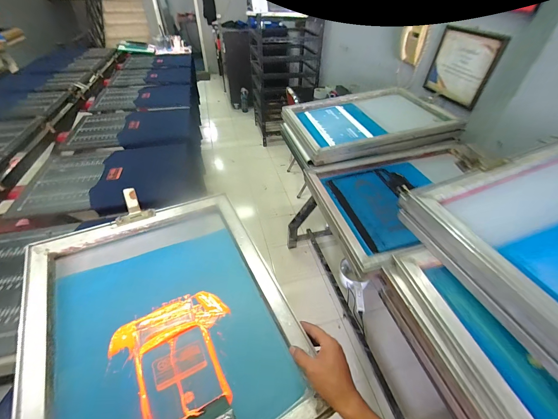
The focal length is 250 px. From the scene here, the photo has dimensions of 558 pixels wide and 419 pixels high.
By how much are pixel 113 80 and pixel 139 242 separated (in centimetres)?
182.7

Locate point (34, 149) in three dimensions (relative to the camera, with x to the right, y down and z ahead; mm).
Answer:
(-1077, -264, 1111)

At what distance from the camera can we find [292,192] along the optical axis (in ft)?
6.87

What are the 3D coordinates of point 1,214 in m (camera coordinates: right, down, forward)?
(-0.970, 0.016, 0.881)

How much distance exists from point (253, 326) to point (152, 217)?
34.1 centimetres

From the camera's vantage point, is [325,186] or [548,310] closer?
[548,310]

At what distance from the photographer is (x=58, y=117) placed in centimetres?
133.3

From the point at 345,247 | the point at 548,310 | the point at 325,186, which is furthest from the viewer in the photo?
the point at 325,186

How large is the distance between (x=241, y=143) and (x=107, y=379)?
100.43 inches

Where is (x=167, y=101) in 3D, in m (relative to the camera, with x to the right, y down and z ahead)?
(-0.715, -0.694, 1.616)

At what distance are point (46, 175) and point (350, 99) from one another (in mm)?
1372

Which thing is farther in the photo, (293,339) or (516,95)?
(516,95)

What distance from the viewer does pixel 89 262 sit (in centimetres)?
52.8

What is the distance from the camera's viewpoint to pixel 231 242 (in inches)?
22.32

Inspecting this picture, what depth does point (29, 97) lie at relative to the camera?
1.47 m

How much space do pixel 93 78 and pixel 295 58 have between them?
5.780 ft

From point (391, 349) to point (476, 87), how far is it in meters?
1.23

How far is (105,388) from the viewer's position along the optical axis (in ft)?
1.28

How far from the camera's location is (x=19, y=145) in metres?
1.13

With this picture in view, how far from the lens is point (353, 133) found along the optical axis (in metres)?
1.05

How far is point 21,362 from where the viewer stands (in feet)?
1.24

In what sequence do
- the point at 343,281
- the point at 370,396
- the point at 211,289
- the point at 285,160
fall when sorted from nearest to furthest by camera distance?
the point at 211,289 → the point at 370,396 → the point at 343,281 → the point at 285,160

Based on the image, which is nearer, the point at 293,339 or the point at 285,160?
the point at 293,339
